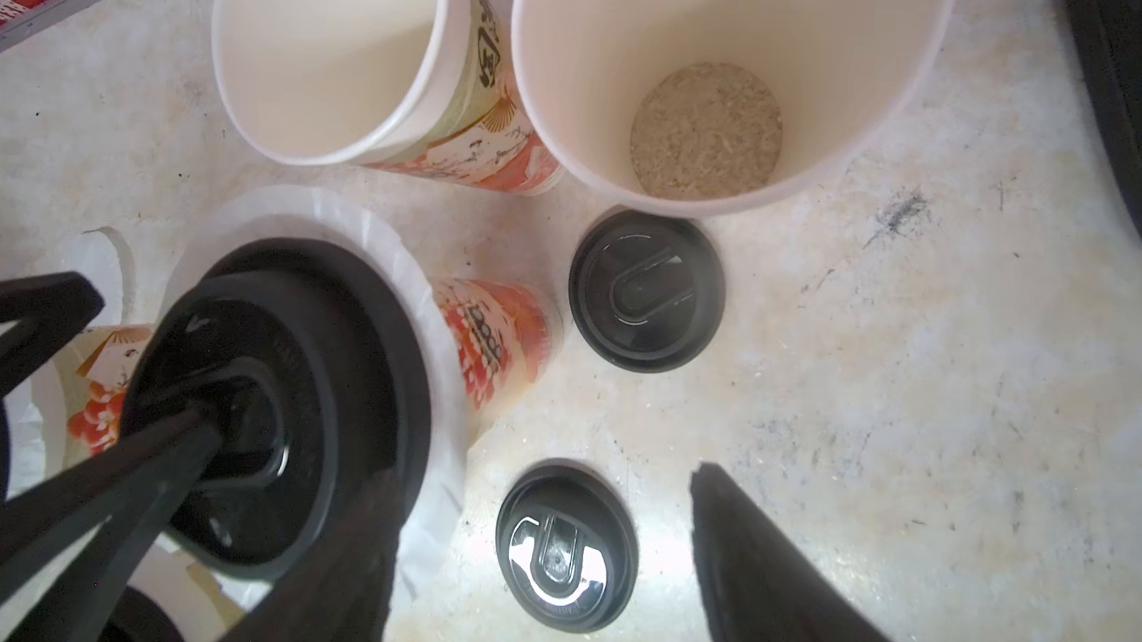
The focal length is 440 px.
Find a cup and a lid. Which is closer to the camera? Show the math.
Cup: at (358, 32), depth: about 18.8 cm
Lid: at (644, 280), depth: about 24.9 cm
Compare the depths: 18.8 < 24.9
Closer to the camera: cup
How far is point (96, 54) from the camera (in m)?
0.454
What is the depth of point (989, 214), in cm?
21.1
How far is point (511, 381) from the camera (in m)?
0.190
